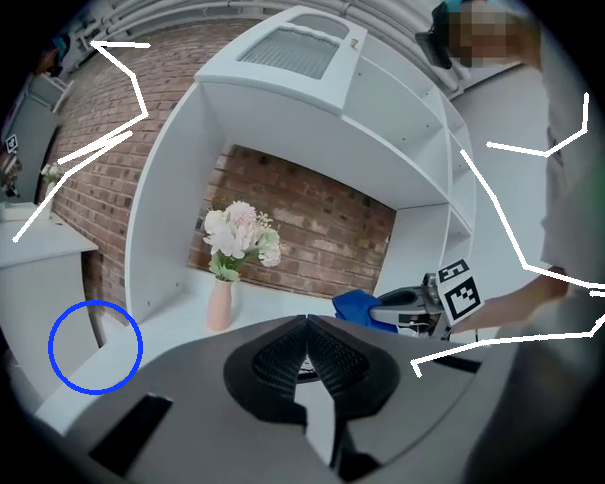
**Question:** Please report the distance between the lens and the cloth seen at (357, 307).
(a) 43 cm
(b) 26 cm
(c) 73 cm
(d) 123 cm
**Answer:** (b) 26 cm

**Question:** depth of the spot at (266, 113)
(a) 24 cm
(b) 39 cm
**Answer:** (a) 24 cm

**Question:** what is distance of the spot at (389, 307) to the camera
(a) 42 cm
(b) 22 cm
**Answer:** (b) 22 cm

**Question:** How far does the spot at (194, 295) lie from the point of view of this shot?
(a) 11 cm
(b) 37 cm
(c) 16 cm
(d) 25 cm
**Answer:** (b) 37 cm

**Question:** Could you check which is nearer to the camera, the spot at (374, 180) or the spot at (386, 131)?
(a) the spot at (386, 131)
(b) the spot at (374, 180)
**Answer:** (b) the spot at (374, 180)

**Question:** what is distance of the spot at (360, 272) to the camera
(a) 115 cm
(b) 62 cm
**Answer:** (b) 62 cm

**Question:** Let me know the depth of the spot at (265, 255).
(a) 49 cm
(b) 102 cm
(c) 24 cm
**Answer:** (c) 24 cm

